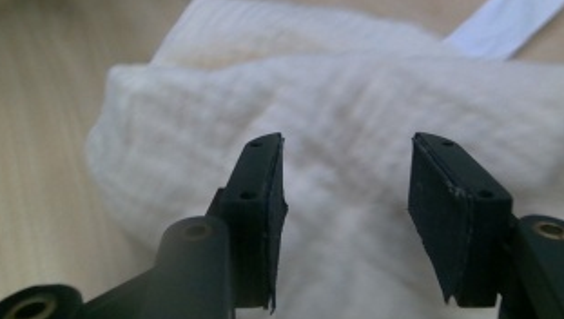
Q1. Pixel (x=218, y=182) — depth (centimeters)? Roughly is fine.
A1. 17

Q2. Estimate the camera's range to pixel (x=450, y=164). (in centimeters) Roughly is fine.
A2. 8

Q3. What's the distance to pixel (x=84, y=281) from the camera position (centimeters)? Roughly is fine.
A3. 17

